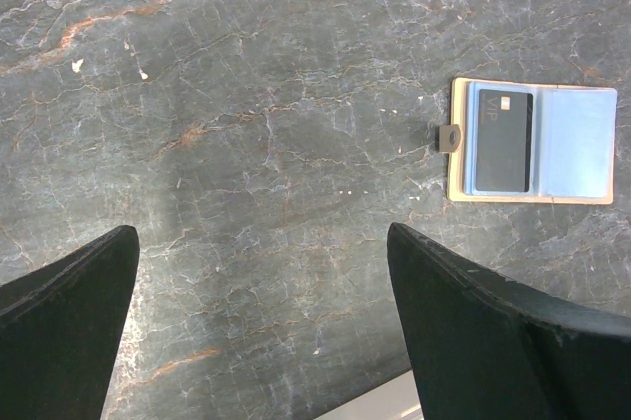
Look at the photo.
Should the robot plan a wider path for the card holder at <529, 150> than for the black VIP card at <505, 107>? yes
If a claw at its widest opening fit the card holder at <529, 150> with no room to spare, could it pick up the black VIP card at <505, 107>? yes
